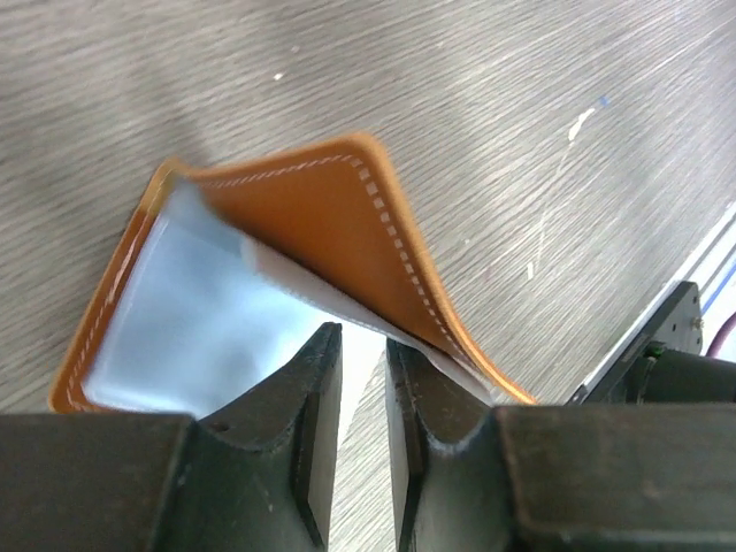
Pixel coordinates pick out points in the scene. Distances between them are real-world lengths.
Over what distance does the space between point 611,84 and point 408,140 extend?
0.551ft

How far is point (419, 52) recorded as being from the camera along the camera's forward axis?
198 millimetres

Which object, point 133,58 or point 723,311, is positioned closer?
point 133,58

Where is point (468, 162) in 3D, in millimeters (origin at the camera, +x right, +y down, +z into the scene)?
(45, -51, 223)

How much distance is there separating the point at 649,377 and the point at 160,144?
326mm

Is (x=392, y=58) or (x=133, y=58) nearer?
(x=133, y=58)

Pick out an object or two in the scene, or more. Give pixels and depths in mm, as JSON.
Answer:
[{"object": "card holder", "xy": [320, 219], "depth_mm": 104}]

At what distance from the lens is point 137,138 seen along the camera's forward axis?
0.138 m

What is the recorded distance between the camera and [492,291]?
0.244 meters

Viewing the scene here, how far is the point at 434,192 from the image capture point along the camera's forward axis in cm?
21.2

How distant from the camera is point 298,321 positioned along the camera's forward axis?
0.173 meters

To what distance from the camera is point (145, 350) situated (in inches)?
5.70

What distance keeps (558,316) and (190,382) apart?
210mm

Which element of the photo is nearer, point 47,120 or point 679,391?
point 47,120

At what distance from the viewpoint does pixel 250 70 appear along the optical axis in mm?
156

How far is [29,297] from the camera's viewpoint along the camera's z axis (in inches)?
4.99

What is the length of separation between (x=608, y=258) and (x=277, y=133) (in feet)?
0.783

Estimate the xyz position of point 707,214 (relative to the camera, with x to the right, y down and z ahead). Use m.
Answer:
(0.284, -0.051, 0.410)
